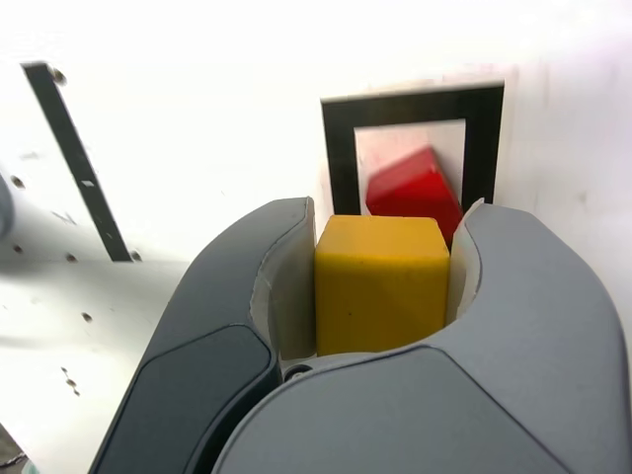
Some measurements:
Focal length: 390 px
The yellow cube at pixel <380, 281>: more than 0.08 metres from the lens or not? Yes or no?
Yes.

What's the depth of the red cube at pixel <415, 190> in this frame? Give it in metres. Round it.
0.19 metres.

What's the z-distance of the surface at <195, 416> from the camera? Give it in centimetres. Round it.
6 centimetres.

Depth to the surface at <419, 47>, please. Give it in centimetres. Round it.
20 centimetres.

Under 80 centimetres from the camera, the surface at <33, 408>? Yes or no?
Yes.

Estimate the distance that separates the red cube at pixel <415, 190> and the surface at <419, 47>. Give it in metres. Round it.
0.07 metres.

